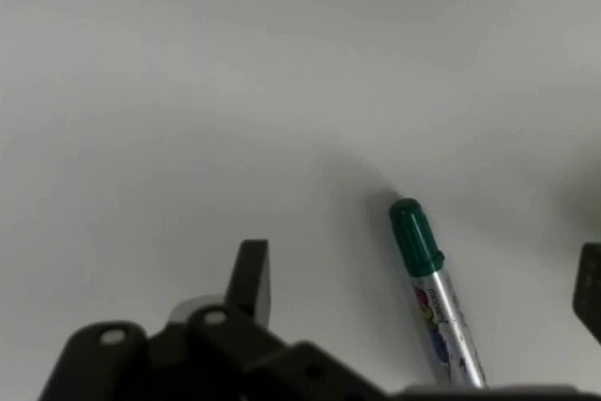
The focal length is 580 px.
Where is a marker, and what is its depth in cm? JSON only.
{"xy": [457, 361], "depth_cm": 27.0}
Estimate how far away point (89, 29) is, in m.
0.237
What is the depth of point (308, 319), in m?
0.277
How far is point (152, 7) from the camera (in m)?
0.235
